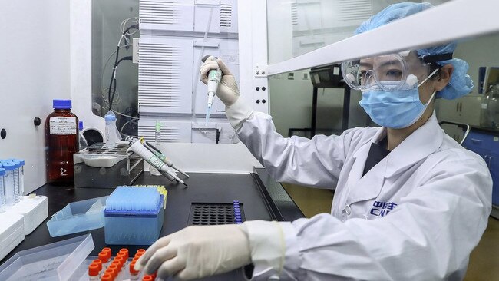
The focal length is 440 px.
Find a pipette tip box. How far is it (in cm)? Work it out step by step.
Pixel: (77, 217)
Edges: (48, 229), (105, 205)
Span in pixels = √((105 - 48)² + (229 - 205)²) = 62 px
Real span ≈ 11.9 cm
Depth = focal length · real span / span in pixels = 440 · 11.9 / 62 = 84.5 cm
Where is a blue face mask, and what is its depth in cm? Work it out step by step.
Pixel: (394, 104)
Edges: (360, 105), (432, 98)
Span in pixels = √((432 - 360)² + (105 - 98)²) = 72 px
Real span ≈ 13.5 cm
Depth = focal length · real span / span in pixels = 440 · 13.5 / 72 = 82.5 cm
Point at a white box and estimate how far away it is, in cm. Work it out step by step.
Pixel: (31, 211)
Edges: (7, 213), (47, 204)
Span in pixels = √((47 - 7)² + (213 - 204)²) = 41 px
Real span ≈ 8.0 cm
Depth = focal length · real span / span in pixels = 440 · 8.0 / 41 = 85.9 cm
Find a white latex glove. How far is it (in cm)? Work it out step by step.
Pixel: (227, 92)
Edges: (208, 57), (243, 121)
Span in pixels = √((243 - 208)² + (121 - 57)²) = 73 px
Real span ≈ 18.6 cm
Depth = focal length · real span / span in pixels = 440 · 18.6 / 73 = 112.1 cm
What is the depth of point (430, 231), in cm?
61.6
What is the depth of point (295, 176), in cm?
109.6
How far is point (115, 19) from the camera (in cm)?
138.9
